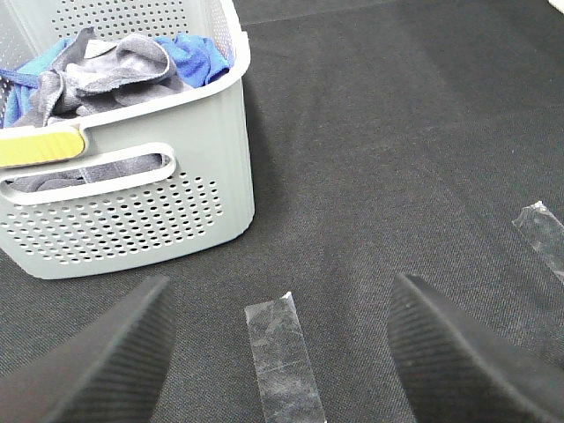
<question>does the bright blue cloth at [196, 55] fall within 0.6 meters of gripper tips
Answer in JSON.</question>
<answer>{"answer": true}</answer>
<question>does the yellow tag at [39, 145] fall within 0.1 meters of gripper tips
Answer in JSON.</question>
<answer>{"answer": false}</answer>
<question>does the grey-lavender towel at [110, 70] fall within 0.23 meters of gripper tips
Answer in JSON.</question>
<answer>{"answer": false}</answer>
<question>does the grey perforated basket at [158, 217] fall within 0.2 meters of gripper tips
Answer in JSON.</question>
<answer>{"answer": false}</answer>
